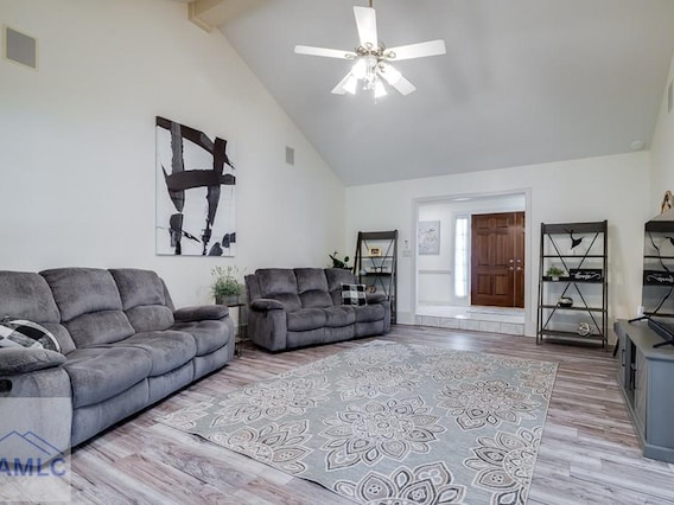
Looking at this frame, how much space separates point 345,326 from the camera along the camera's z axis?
501 cm

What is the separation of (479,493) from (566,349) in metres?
3.71

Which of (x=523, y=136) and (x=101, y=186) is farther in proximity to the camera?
(x=523, y=136)

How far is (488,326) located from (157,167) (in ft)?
17.1

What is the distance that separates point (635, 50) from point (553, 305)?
3228mm

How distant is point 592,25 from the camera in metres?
3.55

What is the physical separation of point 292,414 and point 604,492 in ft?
6.05

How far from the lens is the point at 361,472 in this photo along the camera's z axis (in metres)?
1.93

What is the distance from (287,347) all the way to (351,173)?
3.62 meters

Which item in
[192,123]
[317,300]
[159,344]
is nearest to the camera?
[159,344]

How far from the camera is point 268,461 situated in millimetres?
2034

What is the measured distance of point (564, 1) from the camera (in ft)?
11.2

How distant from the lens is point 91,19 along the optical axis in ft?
11.4

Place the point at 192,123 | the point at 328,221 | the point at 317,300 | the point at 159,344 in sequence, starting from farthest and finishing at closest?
1. the point at 328,221
2. the point at 317,300
3. the point at 192,123
4. the point at 159,344

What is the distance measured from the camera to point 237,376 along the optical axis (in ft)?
11.6

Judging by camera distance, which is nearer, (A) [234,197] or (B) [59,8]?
(B) [59,8]

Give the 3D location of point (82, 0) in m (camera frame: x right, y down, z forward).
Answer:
(-2.33, -2.31, 3.39)

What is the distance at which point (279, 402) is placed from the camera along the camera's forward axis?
286 cm

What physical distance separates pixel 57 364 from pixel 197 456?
0.94m

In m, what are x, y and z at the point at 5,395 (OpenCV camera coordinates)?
(-1.74, 0.75, 1.96)

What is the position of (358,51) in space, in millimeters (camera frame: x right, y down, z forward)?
(182, -1652, 3005)

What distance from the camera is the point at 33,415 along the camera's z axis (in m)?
1.96
